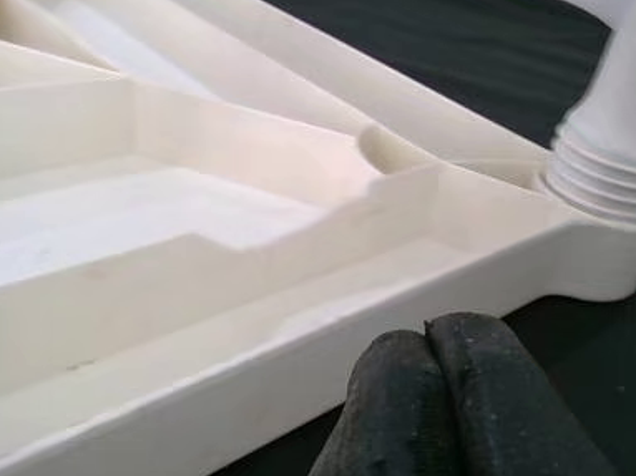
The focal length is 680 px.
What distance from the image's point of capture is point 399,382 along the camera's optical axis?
0.075 m

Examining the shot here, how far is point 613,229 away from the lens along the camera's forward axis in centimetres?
24.3

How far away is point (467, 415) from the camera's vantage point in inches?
2.68

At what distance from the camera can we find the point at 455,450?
2.59 inches

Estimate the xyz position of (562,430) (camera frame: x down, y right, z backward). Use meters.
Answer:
(0.019, 0.025, -0.065)

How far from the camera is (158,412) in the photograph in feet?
0.495

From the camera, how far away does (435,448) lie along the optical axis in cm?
6.5

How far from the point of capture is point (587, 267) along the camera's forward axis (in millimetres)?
254

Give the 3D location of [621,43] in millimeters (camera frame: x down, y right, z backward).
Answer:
(-68, 107, -231)

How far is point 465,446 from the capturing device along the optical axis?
0.065m

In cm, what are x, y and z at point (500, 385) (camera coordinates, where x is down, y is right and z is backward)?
(1.6, 2.0, -7.1)

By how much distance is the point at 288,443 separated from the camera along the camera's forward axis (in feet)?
0.608
